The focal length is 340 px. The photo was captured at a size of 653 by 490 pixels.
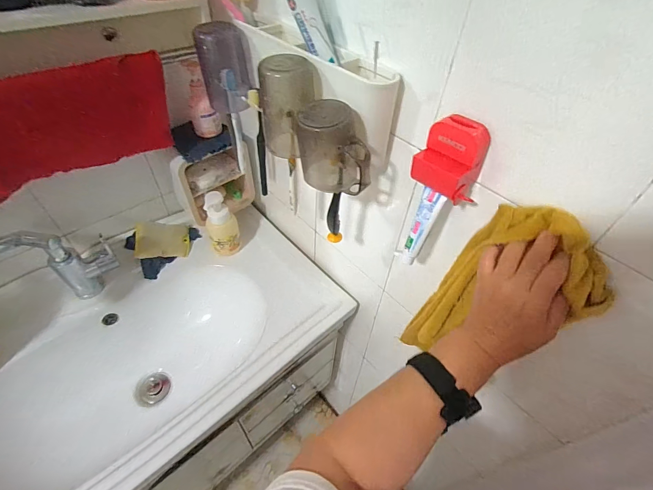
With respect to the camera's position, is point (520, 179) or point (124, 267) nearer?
point (520, 179)

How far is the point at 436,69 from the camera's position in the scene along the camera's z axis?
35.2 centimetres

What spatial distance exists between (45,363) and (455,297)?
2.468ft

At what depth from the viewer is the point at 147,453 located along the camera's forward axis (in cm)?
53.6

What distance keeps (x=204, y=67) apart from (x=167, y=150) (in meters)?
0.30

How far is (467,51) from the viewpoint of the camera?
32.2cm

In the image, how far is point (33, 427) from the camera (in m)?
0.63

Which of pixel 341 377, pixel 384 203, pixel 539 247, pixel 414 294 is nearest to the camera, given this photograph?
pixel 539 247

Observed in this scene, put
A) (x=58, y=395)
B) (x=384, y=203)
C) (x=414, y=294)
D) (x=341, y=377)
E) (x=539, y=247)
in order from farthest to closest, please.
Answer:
(x=341, y=377) → (x=58, y=395) → (x=414, y=294) → (x=384, y=203) → (x=539, y=247)

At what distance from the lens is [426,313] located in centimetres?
51.7

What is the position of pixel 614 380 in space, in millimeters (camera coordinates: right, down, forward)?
(318, 149, 370)

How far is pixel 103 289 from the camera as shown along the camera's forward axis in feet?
2.34

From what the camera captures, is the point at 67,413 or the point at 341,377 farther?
the point at 341,377

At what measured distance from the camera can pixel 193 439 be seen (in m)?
0.55

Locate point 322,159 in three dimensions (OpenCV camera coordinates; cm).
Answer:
(-0.5, -10.8, 42.3)

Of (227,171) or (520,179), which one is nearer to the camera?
(520,179)

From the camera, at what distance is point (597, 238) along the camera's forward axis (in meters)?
0.31

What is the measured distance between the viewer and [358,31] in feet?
1.31

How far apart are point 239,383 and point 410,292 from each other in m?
0.35

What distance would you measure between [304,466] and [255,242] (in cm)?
59.5

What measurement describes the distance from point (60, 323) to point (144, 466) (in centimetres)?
34.4

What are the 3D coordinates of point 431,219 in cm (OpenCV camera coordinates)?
(12.5, -3.1, 39.7)

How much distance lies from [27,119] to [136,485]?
0.61 m
